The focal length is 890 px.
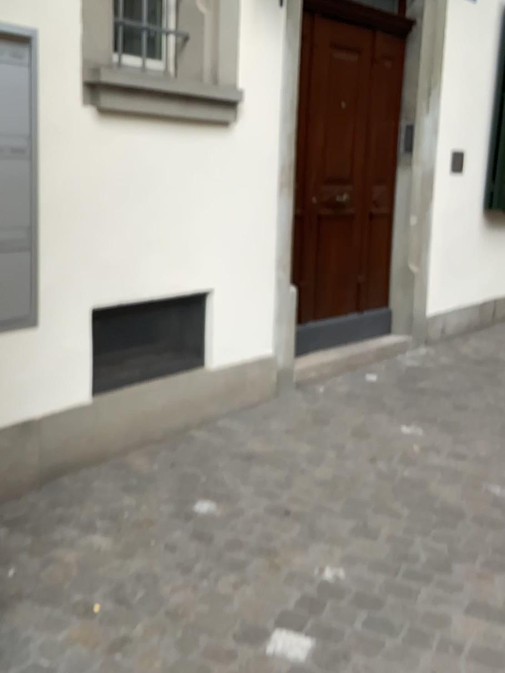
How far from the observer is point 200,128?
148 inches

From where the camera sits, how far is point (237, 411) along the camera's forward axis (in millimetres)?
4331

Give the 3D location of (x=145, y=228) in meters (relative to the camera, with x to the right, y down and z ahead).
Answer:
(-0.43, -0.44, 3.59)

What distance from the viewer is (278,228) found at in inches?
171

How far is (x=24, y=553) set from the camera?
9.15ft

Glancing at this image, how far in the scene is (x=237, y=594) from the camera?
8.76 feet

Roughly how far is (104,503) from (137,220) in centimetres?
111

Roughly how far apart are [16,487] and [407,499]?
1478 millimetres

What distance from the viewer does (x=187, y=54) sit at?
3.77m

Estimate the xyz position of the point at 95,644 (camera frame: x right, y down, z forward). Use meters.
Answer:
(-0.41, 0.80, 2.36)

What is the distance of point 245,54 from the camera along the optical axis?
4009 mm

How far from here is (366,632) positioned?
254cm

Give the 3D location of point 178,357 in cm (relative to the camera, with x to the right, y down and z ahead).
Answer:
(-32, 9, 390)

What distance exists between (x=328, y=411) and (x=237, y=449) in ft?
2.78

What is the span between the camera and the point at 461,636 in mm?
2565
